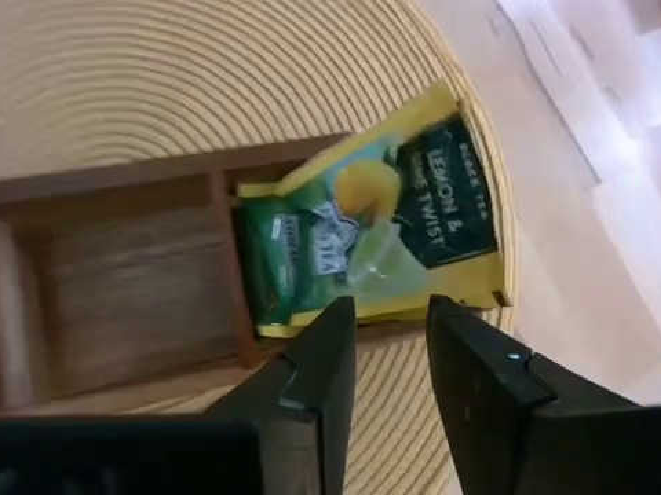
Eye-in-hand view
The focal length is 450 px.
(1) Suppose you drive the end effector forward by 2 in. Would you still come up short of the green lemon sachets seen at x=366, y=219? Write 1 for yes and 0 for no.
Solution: 1
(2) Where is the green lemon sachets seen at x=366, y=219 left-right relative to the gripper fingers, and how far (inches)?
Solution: 0.3 in left
